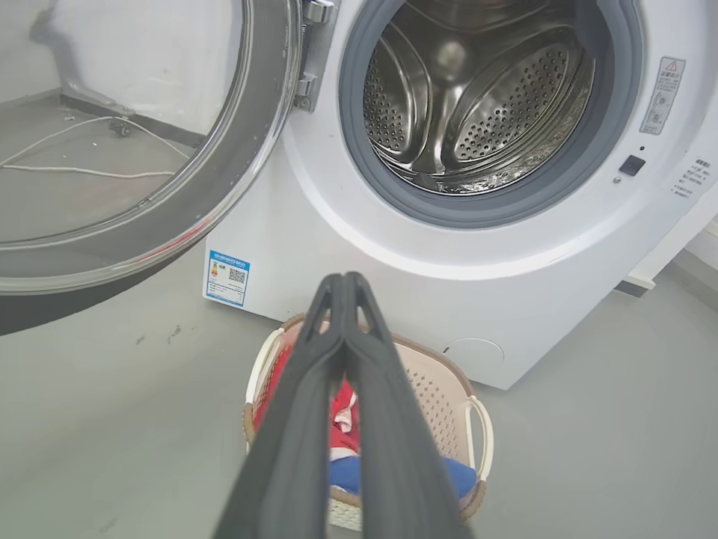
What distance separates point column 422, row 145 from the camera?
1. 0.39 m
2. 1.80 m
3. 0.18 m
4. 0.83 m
4
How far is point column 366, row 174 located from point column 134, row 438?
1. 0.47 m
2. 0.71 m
1
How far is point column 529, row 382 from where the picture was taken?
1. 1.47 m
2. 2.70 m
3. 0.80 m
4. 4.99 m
3
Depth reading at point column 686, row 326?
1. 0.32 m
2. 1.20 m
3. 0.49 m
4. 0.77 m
2
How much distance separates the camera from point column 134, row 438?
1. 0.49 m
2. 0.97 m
1
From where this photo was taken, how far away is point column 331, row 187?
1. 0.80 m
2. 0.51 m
2
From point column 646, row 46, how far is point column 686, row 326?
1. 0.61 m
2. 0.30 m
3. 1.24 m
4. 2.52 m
3
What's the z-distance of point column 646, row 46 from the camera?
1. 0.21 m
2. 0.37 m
2
